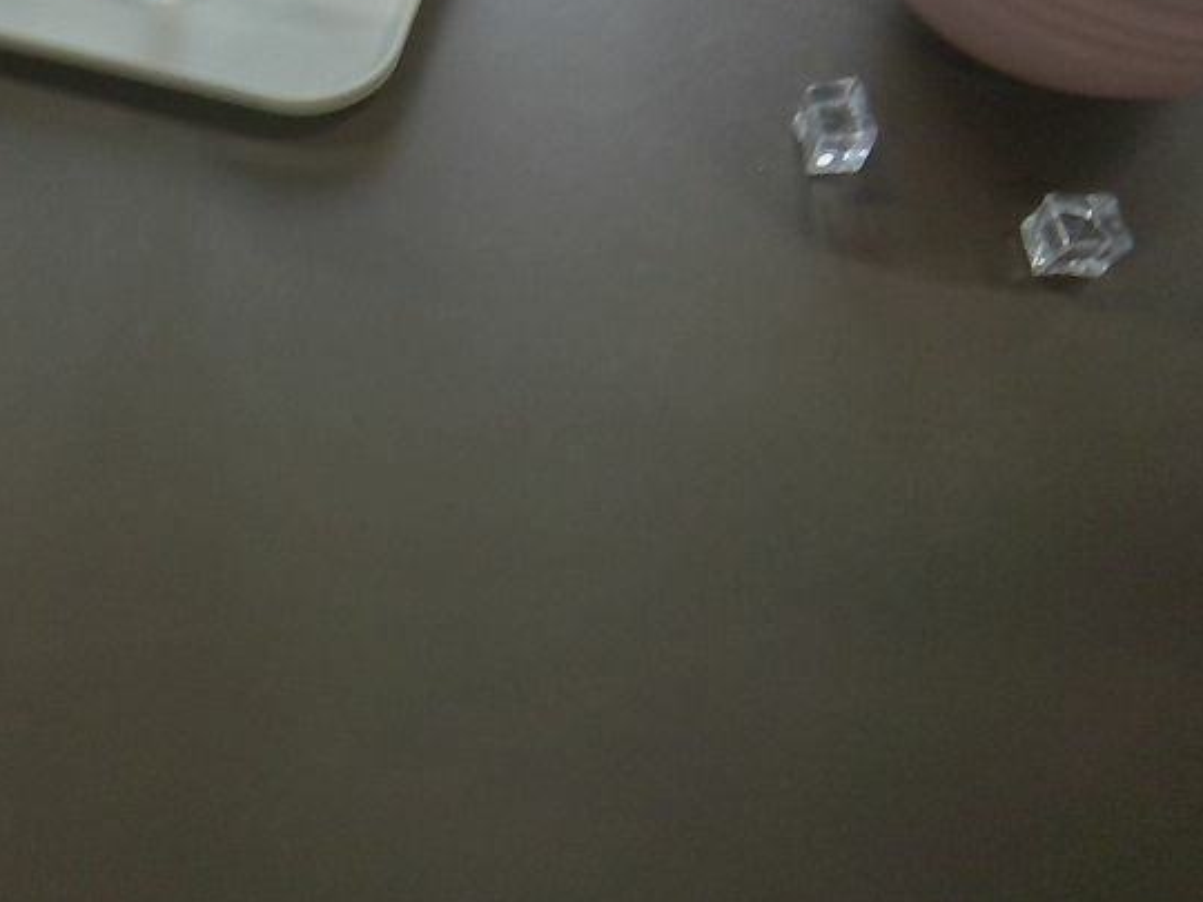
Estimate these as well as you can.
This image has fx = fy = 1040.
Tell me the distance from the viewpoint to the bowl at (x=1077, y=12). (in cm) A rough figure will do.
31 cm
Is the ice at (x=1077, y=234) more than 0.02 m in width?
yes
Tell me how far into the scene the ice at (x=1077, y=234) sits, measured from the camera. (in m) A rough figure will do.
0.35 m
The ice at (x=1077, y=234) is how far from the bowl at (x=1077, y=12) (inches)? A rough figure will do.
3 in
